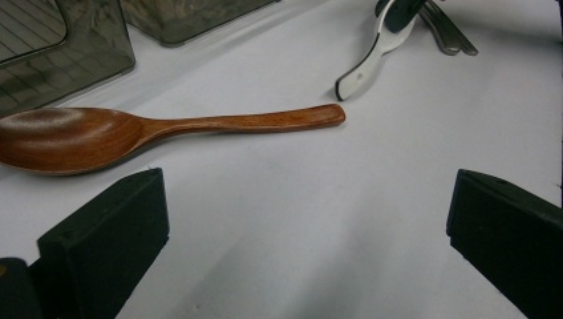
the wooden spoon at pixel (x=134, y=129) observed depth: 14.7 cm.
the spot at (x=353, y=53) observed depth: 24.6 cm.
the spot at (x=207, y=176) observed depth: 14.8 cm.
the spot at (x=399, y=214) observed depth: 14.9 cm.
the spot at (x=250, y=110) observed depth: 18.3 cm.
